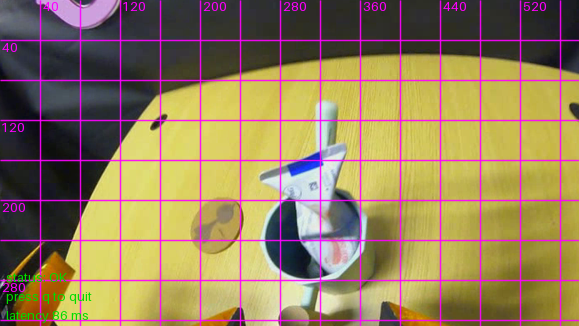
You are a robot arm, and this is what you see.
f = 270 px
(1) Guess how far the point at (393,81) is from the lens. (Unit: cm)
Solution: It's 39.6 centimetres away.
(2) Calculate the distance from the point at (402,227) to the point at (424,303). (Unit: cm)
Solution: Just about 9.0 centimetres.
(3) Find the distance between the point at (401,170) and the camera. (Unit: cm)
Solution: 29.0 centimetres.
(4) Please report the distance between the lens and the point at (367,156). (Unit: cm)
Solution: 32.0 centimetres from the camera.
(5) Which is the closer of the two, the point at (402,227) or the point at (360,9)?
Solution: The point at (402,227) is nearer.
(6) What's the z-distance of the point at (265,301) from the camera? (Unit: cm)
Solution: 24.4 centimetres from the camera.
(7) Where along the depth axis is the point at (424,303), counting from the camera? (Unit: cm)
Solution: Looks like 18.7 centimetres.
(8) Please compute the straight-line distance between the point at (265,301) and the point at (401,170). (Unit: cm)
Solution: 22.5 centimetres
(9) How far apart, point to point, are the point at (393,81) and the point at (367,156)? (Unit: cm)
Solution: I'd say 17.8 centimetres.
